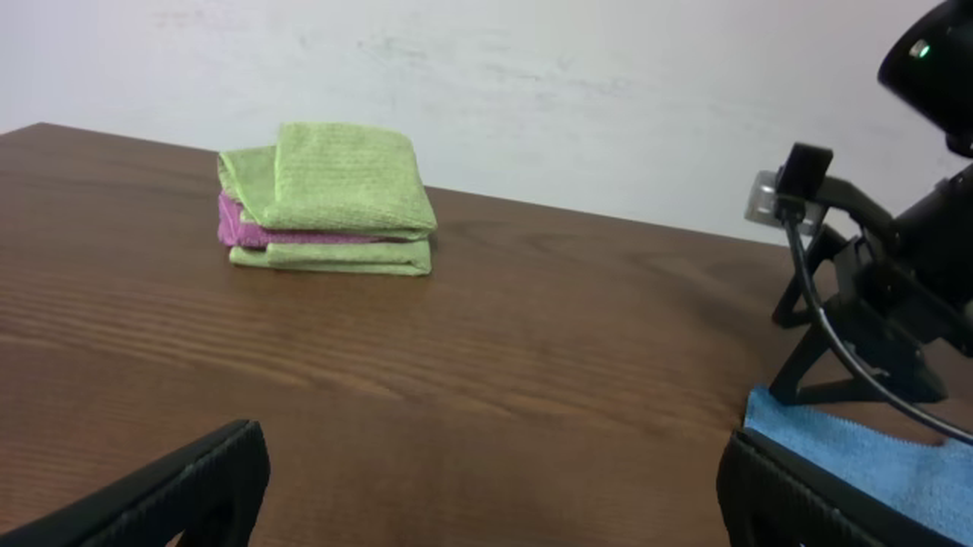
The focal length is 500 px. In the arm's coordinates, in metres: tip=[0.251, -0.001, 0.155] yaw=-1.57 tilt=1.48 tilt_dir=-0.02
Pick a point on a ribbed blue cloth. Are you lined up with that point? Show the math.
Ribbed blue cloth: pixel (914, 476)
Where the gripper would land if lowered straight down: below the picture
Gap right in the picture ≈ 0.321 m
Gap up in the picture ≈ 0.150 m
Picture right, in the arm's axes = (cos(yaw), sin(yaw)) = (cos(-1.57), sin(-1.57)) = (0.001, -1.000)
Picture up, in the arm's axes = (-sin(yaw), cos(yaw)) = (1.000, 0.001)
Move = gap right * picture right + gap up * picture up = 0.321 * (0.001, -1.000) + 0.150 * (1.000, 0.001) = (0.150, -0.321) m
New position = tip + move = (0.251, -0.001) + (0.150, -0.321) = (0.401, -0.322) m
Distance to move = sqrt(0.150^2 + (-0.321)^2) = 0.354 m
Lined up (within 0.02 m)? 0.354 >= 0.02, so no
